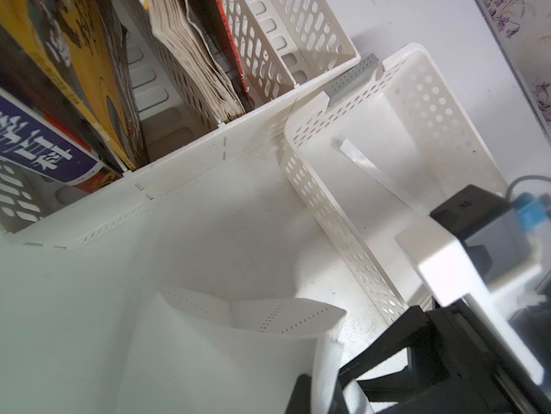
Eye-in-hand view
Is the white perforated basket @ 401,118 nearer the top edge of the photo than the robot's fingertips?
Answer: yes
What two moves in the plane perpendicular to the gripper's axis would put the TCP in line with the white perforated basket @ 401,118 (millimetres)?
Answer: 120 mm right, 37 mm up
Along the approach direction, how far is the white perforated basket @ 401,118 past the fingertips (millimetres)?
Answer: 359 mm
